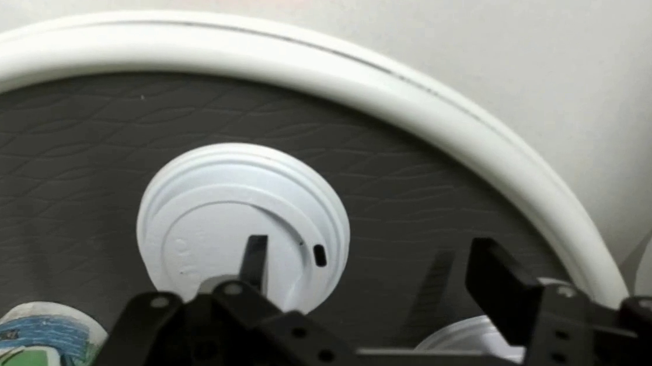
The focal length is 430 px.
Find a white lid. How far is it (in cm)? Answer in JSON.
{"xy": [226, 193], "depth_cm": 15.8}
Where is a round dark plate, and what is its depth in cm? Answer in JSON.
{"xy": [57, 134], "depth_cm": 17.1}
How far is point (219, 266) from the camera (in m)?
0.175
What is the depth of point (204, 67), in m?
0.150
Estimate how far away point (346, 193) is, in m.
0.175
